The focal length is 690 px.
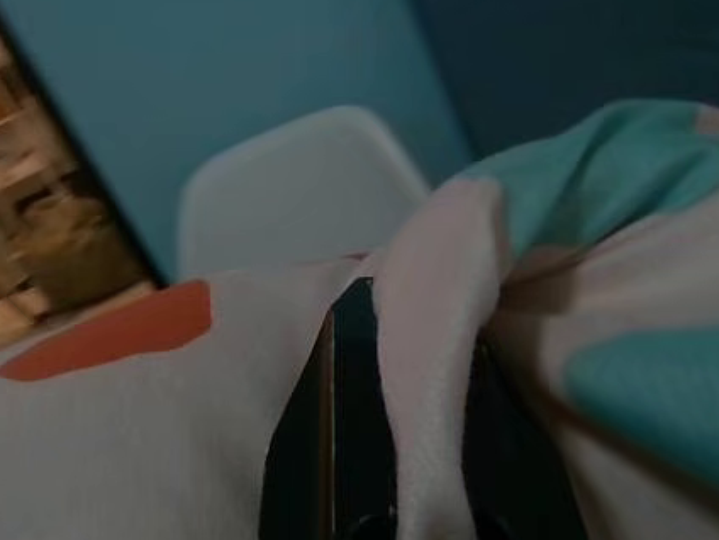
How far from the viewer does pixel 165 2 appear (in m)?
0.823

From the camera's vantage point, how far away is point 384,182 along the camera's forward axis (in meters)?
0.765

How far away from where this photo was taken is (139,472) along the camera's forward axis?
8.8 cm

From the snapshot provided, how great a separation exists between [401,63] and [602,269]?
798 mm

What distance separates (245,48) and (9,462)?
81.5 centimetres

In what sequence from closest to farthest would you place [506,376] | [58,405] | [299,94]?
[506,376], [58,405], [299,94]

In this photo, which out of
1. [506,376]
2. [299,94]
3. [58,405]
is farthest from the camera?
[299,94]

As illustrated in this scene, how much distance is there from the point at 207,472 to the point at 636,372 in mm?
52

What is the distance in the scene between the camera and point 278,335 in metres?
0.112

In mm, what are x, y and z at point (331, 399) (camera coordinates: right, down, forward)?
(-3, 14, 74)

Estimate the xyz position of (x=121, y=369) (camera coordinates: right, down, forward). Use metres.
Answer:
(-0.037, 0.015, 0.108)

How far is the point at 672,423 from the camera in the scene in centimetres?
7.7

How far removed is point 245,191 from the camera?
82.6cm

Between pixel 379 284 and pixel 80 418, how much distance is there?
0.048 m

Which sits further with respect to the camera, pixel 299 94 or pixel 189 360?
pixel 299 94

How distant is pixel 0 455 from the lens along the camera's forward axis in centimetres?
9.7

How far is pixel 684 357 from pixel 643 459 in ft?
0.041

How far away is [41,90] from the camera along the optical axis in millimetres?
889

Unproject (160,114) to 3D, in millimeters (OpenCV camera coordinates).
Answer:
(-262, -204, 881)

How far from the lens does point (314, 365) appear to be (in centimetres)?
7.9

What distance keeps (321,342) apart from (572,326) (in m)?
0.034

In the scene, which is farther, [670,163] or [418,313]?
[670,163]

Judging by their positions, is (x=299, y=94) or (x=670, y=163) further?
(x=299, y=94)
